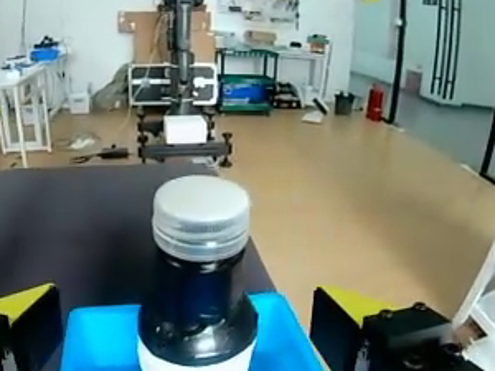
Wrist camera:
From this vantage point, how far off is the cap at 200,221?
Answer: 12.9 cm
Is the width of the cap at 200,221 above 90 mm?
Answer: no
